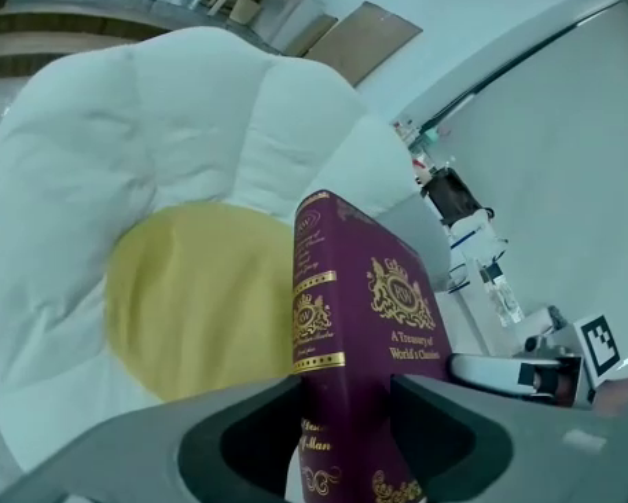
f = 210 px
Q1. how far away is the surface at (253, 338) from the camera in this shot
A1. 0.261 metres

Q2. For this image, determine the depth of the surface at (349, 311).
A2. 0.101 metres

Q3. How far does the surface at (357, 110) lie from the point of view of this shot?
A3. 0.438 metres

